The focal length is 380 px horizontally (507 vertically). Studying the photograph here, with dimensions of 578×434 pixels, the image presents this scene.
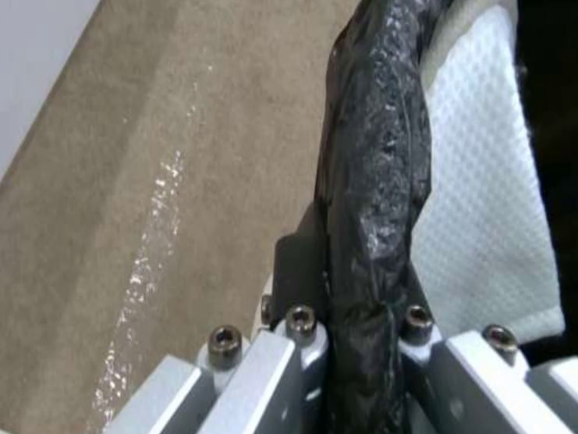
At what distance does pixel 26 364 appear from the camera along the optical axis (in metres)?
0.481

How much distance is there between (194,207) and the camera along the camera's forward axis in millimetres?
619

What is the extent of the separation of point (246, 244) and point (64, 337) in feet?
0.868

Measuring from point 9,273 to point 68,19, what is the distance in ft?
1.088

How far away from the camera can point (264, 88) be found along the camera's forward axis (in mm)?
756

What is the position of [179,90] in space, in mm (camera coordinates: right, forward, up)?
(-201, 713, 175)

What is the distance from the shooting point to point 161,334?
0.527 meters

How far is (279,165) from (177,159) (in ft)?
0.575

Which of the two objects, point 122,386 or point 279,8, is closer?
point 122,386

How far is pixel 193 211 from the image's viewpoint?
2.016 ft

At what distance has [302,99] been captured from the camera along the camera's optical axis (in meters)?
0.764

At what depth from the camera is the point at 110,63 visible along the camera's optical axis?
0.708m

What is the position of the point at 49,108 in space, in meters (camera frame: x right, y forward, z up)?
(-0.397, 0.641, 0.135)

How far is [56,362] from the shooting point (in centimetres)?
48.8

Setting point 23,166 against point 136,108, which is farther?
point 136,108

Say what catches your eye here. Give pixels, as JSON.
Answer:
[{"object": "black liner", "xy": [374, 183]}]

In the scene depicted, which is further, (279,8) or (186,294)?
(279,8)

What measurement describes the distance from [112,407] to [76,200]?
0.805ft
